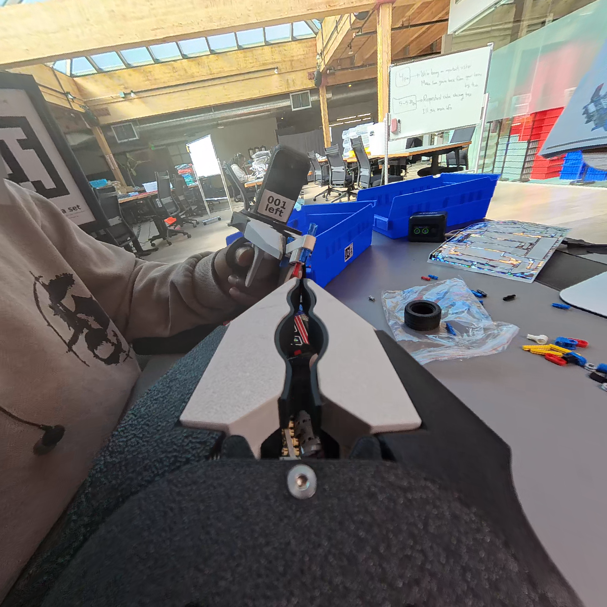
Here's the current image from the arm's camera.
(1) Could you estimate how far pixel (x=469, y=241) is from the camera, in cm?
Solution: Roughly 49.2 cm.
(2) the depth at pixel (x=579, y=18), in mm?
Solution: It's about 3048 mm away.
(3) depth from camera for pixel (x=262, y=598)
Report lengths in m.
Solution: Depth: 0.037 m.
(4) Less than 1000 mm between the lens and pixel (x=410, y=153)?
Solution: No.
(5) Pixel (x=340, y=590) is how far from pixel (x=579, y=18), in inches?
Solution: Close to 222.5 in.
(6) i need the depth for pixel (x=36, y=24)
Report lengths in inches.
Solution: Roughly 137.5 in from the viewpoint.
